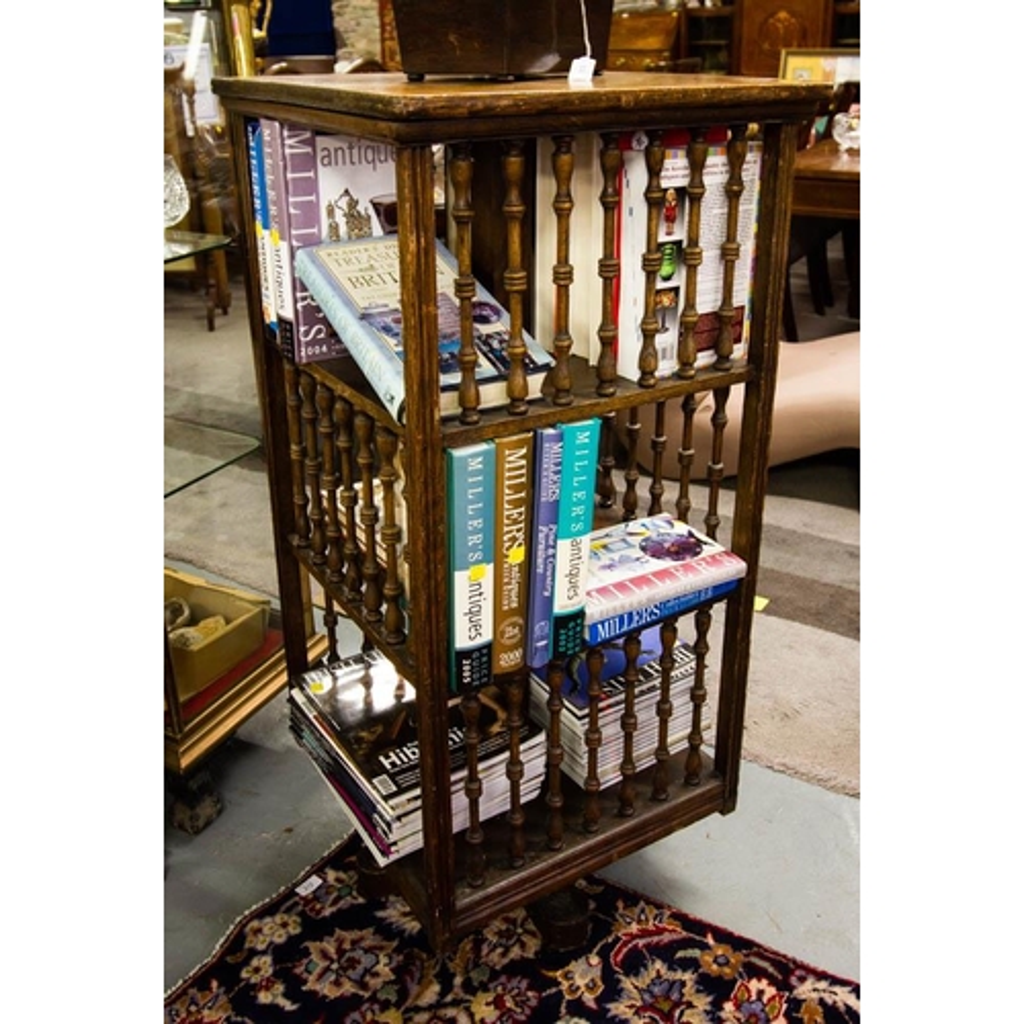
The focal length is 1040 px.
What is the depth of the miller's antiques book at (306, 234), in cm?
122.5
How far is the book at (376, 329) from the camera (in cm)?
114.8
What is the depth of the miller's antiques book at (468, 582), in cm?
112.1
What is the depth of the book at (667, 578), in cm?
132.6
